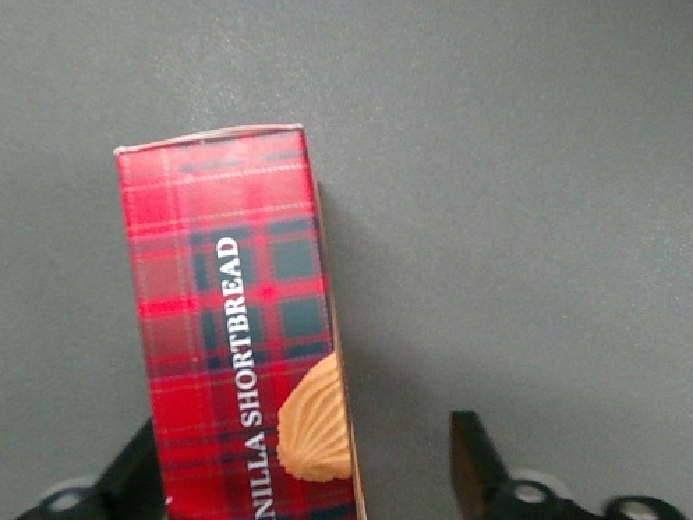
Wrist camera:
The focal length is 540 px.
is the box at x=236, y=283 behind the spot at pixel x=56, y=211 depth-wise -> no
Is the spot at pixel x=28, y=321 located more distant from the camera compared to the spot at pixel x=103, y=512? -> yes
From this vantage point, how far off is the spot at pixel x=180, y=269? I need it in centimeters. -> 11.4 centimetres
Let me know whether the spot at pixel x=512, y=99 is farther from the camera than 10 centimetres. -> yes
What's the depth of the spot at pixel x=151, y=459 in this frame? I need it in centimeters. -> 13.1 centimetres
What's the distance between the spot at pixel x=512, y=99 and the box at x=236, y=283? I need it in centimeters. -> 15.6 centimetres
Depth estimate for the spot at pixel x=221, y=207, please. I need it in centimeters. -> 11.4 centimetres
